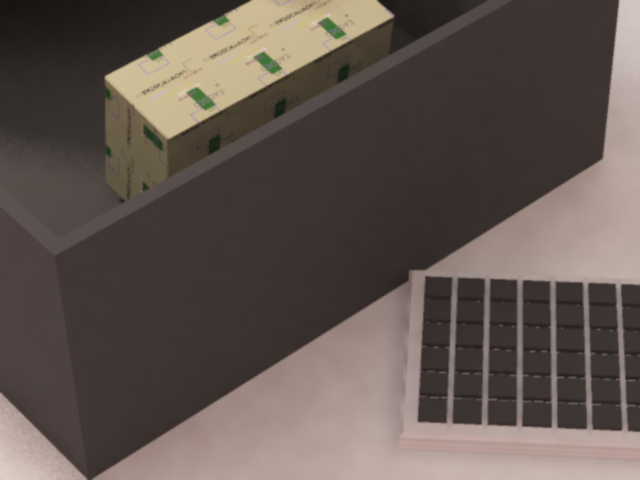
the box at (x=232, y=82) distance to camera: 118 cm.
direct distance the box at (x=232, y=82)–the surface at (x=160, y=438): 22 cm.
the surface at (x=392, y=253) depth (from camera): 117 cm.
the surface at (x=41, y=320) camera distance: 103 cm.
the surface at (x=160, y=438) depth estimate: 111 cm.
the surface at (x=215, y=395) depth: 113 cm.
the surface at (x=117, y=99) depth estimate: 118 cm.
